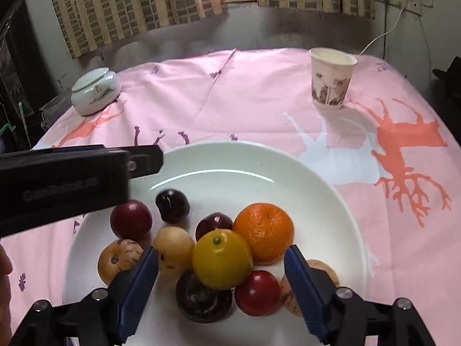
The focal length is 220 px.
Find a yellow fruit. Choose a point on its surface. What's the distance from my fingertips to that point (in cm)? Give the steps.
Where the fingertips would meet: pixel (224, 253), depth ≈ 12.9 cm
Yellow fruit: pixel (222, 255), depth ≈ 13.0 cm
Ahead = object depth − fingertip depth = 13.0 − 12.9 = 0.1 cm
Right of the fingertips ≈ -0.1 cm
Down from the fingertips ≈ 0.1 cm
Distance = √(ahead² + right² + down²) = √(0.1² + (-0.1)² + 0.1²) = 0.2 cm
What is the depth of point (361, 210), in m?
0.183
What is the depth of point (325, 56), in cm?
26.5
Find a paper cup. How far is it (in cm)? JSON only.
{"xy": [333, 67], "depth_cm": 23.8}
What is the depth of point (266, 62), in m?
0.432
